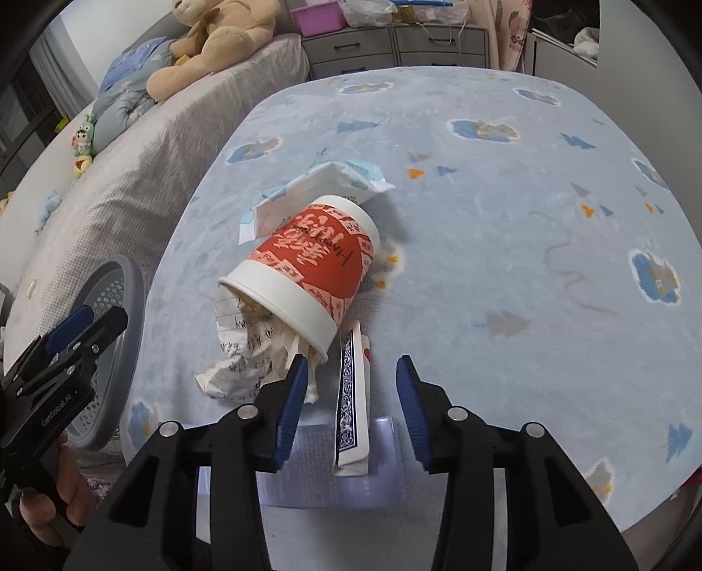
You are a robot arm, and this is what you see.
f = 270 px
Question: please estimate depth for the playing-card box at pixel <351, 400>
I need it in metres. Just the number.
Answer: 0.116

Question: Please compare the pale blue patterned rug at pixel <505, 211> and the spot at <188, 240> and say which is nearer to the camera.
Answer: pale blue patterned rug at pixel <505, 211>

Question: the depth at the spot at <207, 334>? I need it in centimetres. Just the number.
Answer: 18.9

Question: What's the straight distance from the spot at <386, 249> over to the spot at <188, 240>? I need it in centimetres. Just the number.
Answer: 21.2

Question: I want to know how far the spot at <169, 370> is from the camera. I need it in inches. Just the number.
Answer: 7.1

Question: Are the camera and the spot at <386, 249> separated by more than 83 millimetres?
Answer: yes

